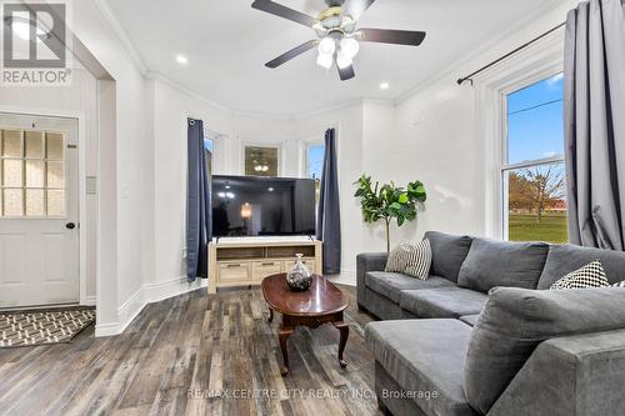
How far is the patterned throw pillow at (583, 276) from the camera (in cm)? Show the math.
Opposite edges: (549, 288), (608, 282)
Real size ≈ 32.1 cm
Size in the image = √((608 - 549)² + (288 - 282)²) = 59 px
Focal length ≈ 290 px
Depth = focal length · real size / size in the image = 290 · 32.1 / 59 = 157.8 cm
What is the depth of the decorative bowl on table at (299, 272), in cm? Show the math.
Opposite edges: (299, 252), (299, 291)
Real size ≈ 32.7 cm
Size in the image = 291 - 252 = 39 px
Depth = focal length · real size / size in the image = 290 · 32.7 / 39 = 243.2 cm
